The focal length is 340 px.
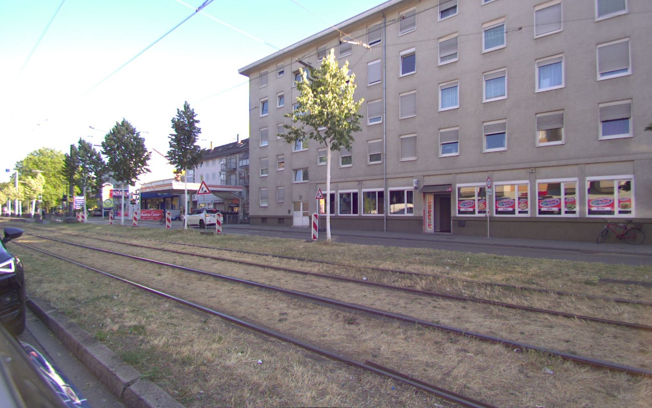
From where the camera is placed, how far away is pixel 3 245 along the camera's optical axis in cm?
398

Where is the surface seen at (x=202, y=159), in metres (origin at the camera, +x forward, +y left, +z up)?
(20.36, 7.12, 2.53)

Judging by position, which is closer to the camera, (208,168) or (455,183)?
(455,183)

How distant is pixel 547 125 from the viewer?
16.9 m

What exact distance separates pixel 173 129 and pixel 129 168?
872 centimetres

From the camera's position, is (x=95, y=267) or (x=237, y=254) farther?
(x=237, y=254)

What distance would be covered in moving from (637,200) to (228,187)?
46760 millimetres

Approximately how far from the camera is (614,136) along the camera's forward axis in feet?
50.3

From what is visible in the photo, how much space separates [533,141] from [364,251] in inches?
479

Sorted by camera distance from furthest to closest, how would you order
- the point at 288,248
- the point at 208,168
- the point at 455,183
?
the point at 208,168, the point at 455,183, the point at 288,248

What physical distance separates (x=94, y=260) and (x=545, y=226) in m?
19.2

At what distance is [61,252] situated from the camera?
39.8 ft

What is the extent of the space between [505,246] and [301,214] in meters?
16.3

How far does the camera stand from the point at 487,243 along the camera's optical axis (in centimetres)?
1583

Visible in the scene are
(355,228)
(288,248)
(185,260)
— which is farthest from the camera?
(355,228)

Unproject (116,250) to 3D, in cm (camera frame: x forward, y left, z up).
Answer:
(1292, 778, -175)

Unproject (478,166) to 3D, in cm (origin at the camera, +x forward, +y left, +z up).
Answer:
(1892, -883, 199)

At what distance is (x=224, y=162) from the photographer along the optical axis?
62791 millimetres

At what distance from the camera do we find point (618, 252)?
41.7ft

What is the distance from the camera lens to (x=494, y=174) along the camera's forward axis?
1846 cm

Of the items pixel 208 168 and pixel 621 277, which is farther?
pixel 208 168

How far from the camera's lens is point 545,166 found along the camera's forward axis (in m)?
16.9

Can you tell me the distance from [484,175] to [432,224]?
4.07 m
